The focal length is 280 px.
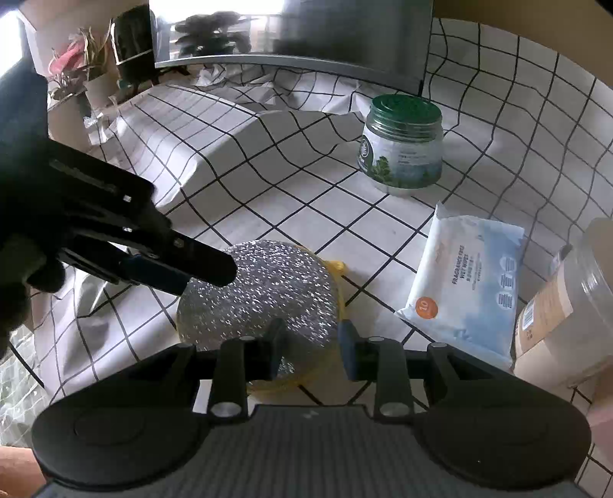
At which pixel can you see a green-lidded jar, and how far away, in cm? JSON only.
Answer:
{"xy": [400, 146], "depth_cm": 21.6}

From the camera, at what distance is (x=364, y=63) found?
0.780ft

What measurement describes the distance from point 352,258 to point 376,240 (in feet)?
0.090

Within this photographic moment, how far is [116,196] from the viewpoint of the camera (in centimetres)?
8.4

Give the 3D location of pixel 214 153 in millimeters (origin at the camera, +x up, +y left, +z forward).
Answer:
(109, 99, 272)

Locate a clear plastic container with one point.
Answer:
(563, 307)

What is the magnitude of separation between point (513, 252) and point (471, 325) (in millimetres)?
85

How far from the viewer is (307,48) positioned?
0.276m

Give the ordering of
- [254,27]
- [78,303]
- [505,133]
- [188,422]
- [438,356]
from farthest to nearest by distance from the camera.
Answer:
[254,27] → [505,133] → [78,303] → [438,356] → [188,422]

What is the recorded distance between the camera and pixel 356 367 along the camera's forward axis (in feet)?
0.301

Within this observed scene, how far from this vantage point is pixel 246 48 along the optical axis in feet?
1.130

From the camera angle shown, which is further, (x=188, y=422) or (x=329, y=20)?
(x=329, y=20)

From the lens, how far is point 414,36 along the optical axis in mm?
182

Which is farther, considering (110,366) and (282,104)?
(282,104)

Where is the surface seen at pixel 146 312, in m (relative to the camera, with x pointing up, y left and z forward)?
(-0.043, 0.130, 0.196)

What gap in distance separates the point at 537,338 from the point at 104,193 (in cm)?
22.3

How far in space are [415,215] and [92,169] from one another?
0.794ft

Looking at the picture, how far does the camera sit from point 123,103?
0.629 m

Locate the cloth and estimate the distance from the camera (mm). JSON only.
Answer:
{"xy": [215, 130], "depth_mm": 297}

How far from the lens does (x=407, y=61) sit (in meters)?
0.204
